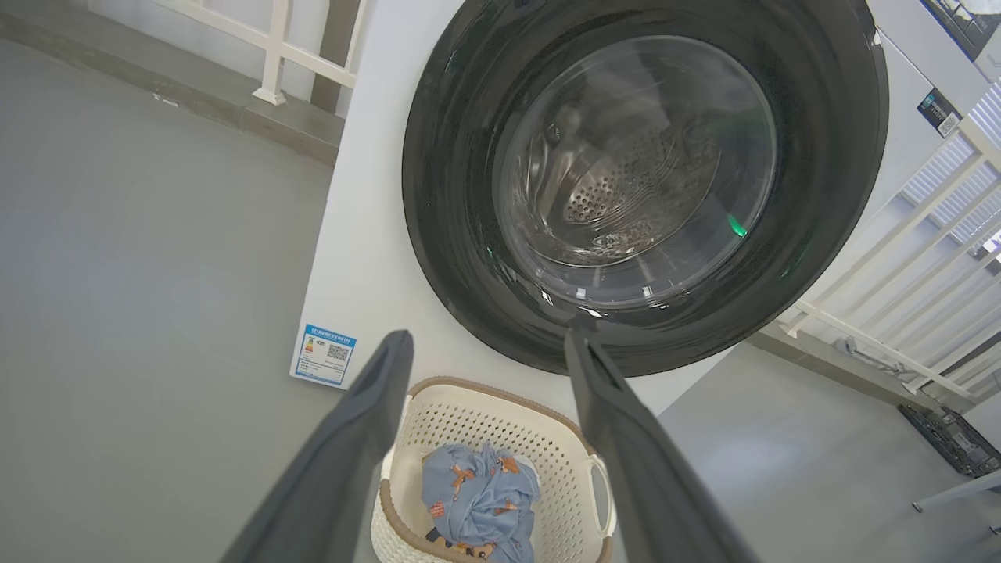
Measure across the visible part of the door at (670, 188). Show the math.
Physical span: about 47.2 cm
Edge pixels: (402, 188), (872, 188)
Span in the image = 872 - 402 = 470 px
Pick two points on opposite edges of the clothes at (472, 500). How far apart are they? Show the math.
Physical span: about 14.4 cm
Edge pixels: (422, 499), (534, 503)
Span in the image = sqrt((534 - 422)^2 + (503 - 499)^2) = 112 px
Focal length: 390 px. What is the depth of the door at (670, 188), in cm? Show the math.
Depth = focal length * physical span / span in the image = 390 * 47.2 / 470 = 39.2 cm
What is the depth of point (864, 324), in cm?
170.5
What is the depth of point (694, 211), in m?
0.47
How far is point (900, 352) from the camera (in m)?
1.81
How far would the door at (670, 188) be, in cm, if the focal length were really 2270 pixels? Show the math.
Depth = focal length * physical span / span in the image = 2270 * 47.2 / 470 = 228.0 cm
